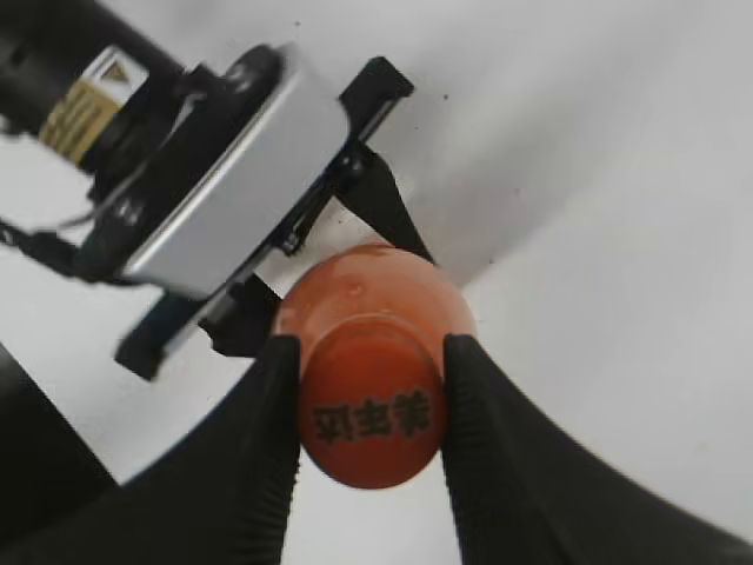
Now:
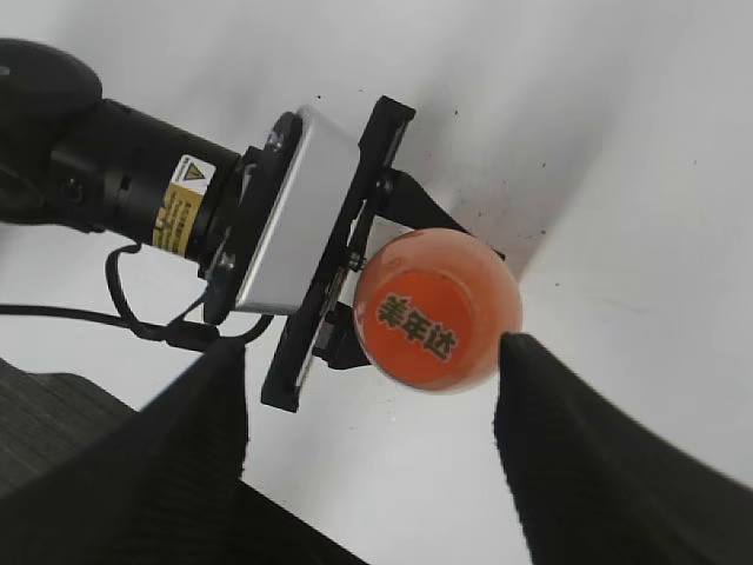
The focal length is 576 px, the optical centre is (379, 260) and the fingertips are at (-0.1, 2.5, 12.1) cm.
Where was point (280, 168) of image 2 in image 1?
[237, 117]
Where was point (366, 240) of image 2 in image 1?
[312, 224]
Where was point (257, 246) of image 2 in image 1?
[174, 210]
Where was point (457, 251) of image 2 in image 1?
[427, 295]
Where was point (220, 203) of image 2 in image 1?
[142, 120]
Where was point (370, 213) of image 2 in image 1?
[327, 193]
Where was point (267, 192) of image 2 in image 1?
[209, 147]
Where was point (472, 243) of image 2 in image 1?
[442, 286]
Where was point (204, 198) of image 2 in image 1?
[121, 109]
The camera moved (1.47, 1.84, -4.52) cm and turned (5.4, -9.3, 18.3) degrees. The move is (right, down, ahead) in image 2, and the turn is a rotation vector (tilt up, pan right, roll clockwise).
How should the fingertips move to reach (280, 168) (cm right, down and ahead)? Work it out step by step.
In image 1: (237, 117)
Lens distortion: small
With the camera's turn undone = (237, 117) rotated by (-5.4, 9.3, -18.3) degrees = (306, 211)
Parallax in y = 211 − 168 = 43 px
Pixels from centre = 211 − 260 = -49 px
Depth = (focal length × move down − pixels from centre × move ahead) / parallax = (576 × 1.84 − (-49) × (-4.52)) / 43 = (1059.84 − 221.48) / 43 = 838.36 / 43 = 19.5 cm
Right of the camera = (x − centre x) × depth / focal length = (280 − 379) × 19.5 / 576 = -3.4 cm
Down from the camera = (y − centre y) × depth / focal length = (168 − 260) × 19.5 / 576 = -3.1 cm
Offset = (right, down, depth) − fingertips = (-3.4, -3.1, 19.5) − (-0.1, 2.5, 12.1) = (-3.3, -5.6, 7.4) cm
Would the fingertips close on that exact spot? no
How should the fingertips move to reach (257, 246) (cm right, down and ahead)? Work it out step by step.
In image 1: (174, 210)
Lens distortion: small
With the camera's turn undone = (174, 210) rotated by (-5.4, 9.3, -18.3) degrees = (276, 314)
Parallax in y = 314 − 246 = 68 px
Pixels from centre = 314 − 260 = 54 px
Depth = (focal length × move down − pixels from centre × move ahead) / parallax = (576 × 1.84 − 54 × (-4.52)) / 68 = (1059.84 − (-244.08)) / 68 = 1303.92 / 68 = 19.2 cm
Right of the camera = (x − centre x) × depth / focal length = (257 − 379) × 19.2 / 576 = -4.1 cm
Down from the camera = (y − centre y) × depth / focal length = (246 − 260) × 19.2 / 576 = -0.5 cm
Offset = (right, down, depth) − fingertips = (-4.1, -0.5, 19.2) − (-0.1, 2.5, 12.1) = (-4.0, -3.0, 7.1) cm
Would the fingertips close on that exact spot? no
